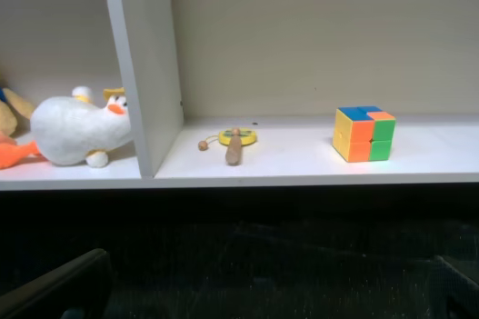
Q: Is the gripper to the left of the white duck in the image? Format: JSON
A: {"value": false}
Q: Is the gripper to the left of the blue-and-orange block in the image? Format: JSON
A: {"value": true}
Q: Tell me how much farther the gripper must advance to line up with the white duck. I need it in centimetres. Format: JSON
A: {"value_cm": 21.9}
Q: Estimate the camera's range to the blue-and-orange block. I need it in centimetres. Format: JSON
A: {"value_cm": 31.6}
